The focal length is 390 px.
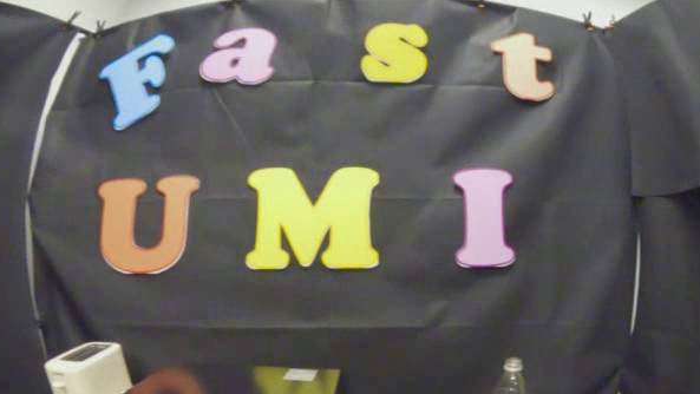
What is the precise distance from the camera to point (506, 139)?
103.4cm

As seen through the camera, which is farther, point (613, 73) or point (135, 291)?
point (613, 73)

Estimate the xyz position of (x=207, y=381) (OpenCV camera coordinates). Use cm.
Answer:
(-24.9, 32.2, 52.0)

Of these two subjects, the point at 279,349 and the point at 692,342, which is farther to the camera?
the point at 279,349

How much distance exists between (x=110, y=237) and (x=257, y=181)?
468mm

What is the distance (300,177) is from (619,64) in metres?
1.16

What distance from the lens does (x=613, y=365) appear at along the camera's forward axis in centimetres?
78.4

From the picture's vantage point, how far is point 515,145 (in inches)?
40.18

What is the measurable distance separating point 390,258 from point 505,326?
378mm

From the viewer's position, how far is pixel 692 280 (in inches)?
23.70

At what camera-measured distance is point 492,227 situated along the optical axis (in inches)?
38.23

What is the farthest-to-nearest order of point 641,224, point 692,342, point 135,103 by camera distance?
1. point 135,103
2. point 641,224
3. point 692,342

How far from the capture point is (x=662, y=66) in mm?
787

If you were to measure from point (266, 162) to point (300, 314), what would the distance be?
0.48 m

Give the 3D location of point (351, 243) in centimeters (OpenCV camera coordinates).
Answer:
(0.3, 14.0, 100.0)

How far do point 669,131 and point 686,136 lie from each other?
7.1 centimetres

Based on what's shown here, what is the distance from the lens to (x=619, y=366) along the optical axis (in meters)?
0.78

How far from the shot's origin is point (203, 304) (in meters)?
0.92

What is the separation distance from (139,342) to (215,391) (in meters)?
0.53

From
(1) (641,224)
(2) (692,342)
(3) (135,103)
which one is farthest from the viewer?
(3) (135,103)

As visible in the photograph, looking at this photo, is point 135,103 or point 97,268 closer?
point 97,268

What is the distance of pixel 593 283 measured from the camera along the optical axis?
2.814 feet

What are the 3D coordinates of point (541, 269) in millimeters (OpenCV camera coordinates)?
(521, 208, 919)
